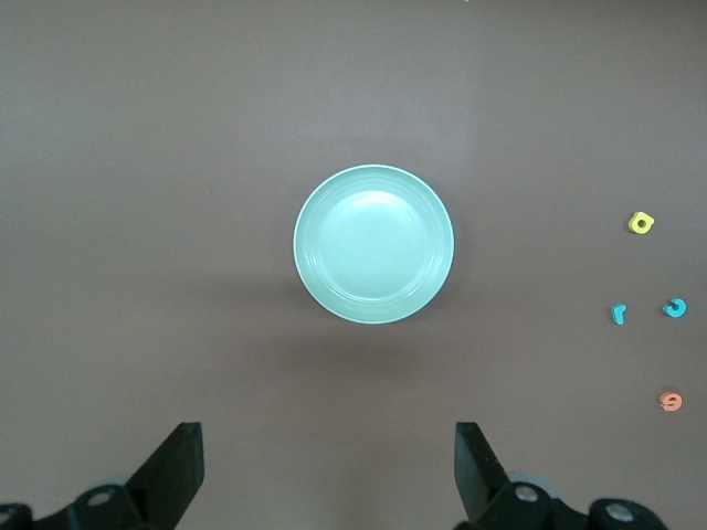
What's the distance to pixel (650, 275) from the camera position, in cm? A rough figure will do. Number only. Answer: 56
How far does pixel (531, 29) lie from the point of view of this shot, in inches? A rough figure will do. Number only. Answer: 20
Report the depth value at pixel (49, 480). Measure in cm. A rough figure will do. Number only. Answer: 61
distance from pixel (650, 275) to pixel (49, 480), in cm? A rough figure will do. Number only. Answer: 88
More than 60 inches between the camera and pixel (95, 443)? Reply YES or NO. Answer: NO
